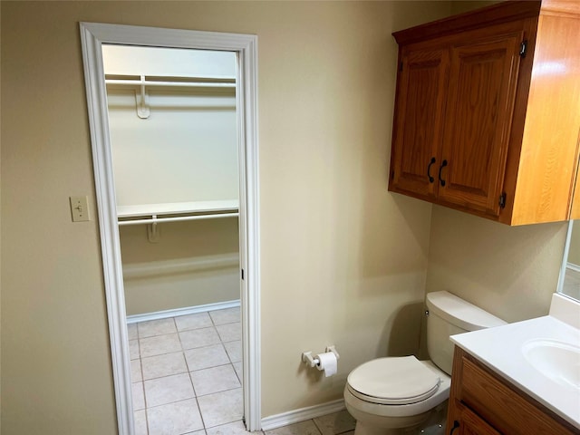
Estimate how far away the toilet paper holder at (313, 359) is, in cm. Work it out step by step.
Endpoints: (302, 361), (337, 352)
Actual size ≈ 19.9 cm
Apparent size = √((337 - 302)² + (361 - 352)²) = 36 px
Focal length ≈ 410 px
Depth = focal length · actual size / apparent size = 410 · 19.9 / 36 = 226.6 cm
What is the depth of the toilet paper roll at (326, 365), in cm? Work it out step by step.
Endpoints: (327, 352), (327, 377)
Actual size ≈ 13.7 cm
Apparent size = 377 - 352 = 25 px
Depth = focal length · actual size / apparent size = 410 · 13.7 / 25 = 224.7 cm
